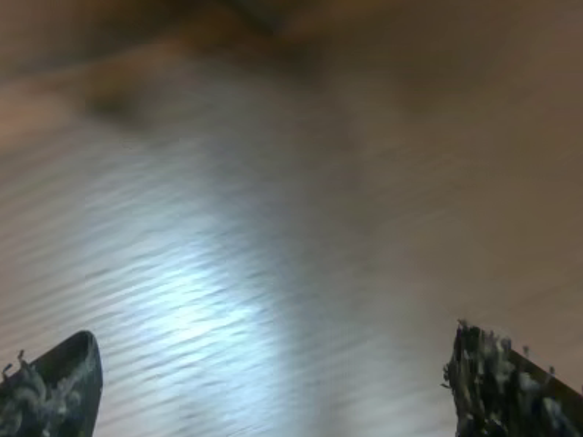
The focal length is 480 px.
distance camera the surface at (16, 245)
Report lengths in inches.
Depth: 5.8 in.

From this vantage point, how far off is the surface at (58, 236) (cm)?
About 14.8 cm.

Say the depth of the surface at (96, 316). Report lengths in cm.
It's 16.0 cm away.

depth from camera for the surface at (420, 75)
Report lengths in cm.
The depth is 14.7 cm.

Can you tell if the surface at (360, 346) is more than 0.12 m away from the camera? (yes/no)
Yes

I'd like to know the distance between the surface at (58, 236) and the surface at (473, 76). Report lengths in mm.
roughly 140 mm

